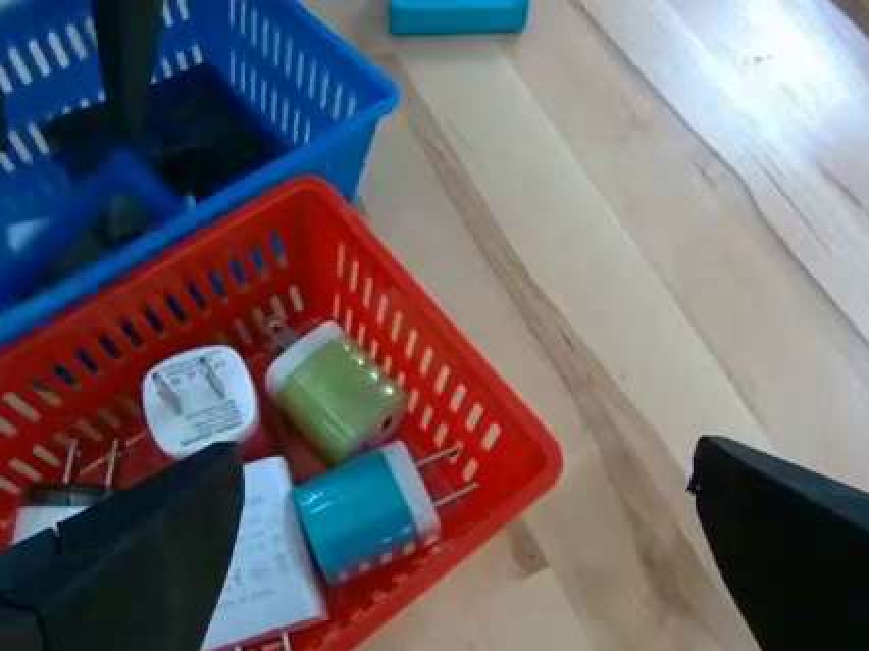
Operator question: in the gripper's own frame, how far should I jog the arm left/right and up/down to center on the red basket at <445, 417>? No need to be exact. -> 4 mm left, 27 mm down
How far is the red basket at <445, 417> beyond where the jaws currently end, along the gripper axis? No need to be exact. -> About 83 mm
